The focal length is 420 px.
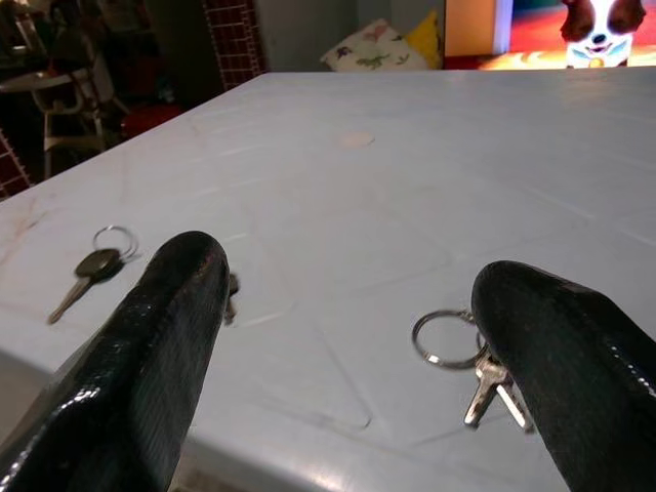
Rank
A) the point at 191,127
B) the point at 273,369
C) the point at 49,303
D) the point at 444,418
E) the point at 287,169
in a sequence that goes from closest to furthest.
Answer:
the point at 444,418 → the point at 273,369 → the point at 49,303 → the point at 287,169 → the point at 191,127

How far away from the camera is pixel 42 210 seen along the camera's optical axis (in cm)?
48.7

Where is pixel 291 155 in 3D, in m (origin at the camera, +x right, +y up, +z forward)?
(-0.046, 0.113, 0.521)

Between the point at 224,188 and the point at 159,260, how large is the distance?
15.30 inches

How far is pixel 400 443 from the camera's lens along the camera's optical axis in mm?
192

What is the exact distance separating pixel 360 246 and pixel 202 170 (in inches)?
10.95

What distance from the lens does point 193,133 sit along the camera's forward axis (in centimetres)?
68.3

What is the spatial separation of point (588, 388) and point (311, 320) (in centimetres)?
20.9

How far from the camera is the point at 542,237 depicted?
12.07 inches

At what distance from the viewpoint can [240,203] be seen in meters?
0.424

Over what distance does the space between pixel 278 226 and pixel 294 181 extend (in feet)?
0.301

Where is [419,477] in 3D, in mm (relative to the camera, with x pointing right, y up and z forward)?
(39, -98, 178)

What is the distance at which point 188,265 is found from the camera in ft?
0.279

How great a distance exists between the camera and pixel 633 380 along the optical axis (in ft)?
0.197

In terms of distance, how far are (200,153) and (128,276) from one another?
0.922 ft

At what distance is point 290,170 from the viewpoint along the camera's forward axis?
0.480 m

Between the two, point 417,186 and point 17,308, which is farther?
point 417,186

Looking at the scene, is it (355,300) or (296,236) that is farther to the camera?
(296,236)

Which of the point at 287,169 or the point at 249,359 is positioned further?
the point at 287,169

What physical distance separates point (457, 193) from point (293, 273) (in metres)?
0.173

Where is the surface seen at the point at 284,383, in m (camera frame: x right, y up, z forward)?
(-0.024, -0.075, 0.229)

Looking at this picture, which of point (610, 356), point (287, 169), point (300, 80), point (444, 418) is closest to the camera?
point (610, 356)

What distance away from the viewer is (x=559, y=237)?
0.304m
